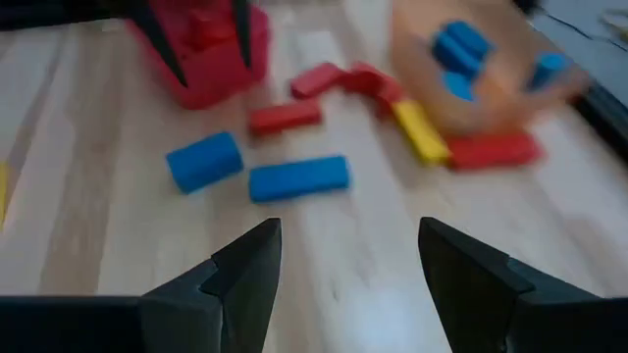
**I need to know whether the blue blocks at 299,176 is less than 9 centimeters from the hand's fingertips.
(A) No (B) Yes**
A

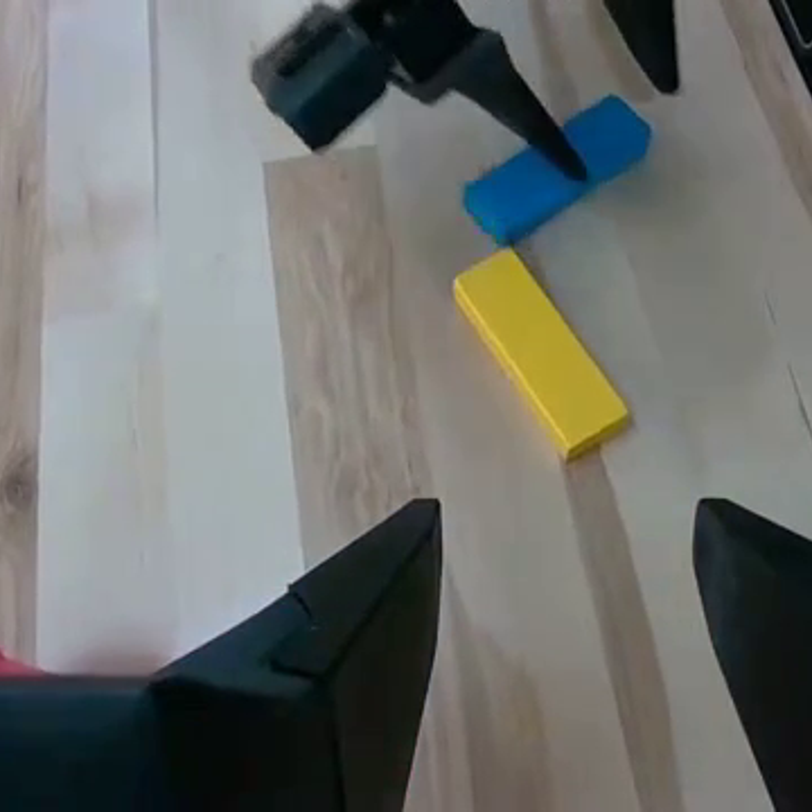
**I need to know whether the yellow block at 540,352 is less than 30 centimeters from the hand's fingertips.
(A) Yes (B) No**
A

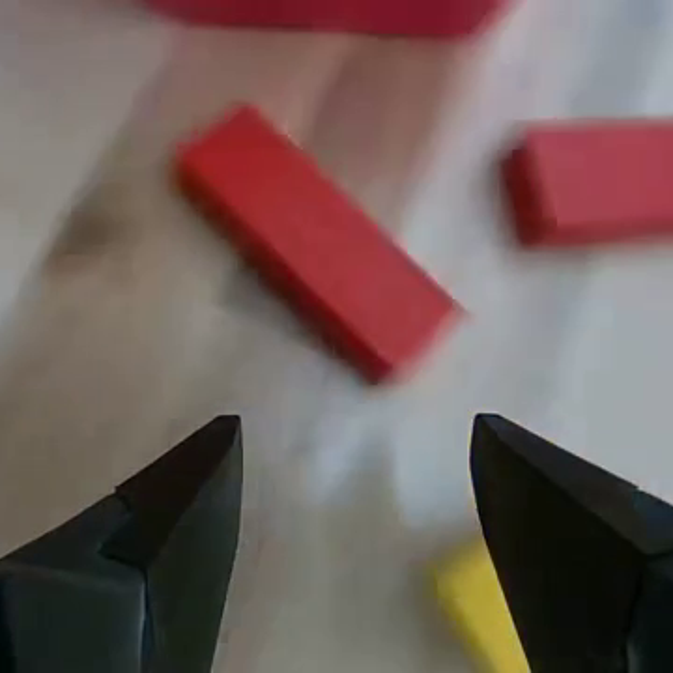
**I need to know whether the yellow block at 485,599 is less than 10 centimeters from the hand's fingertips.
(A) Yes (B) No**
A

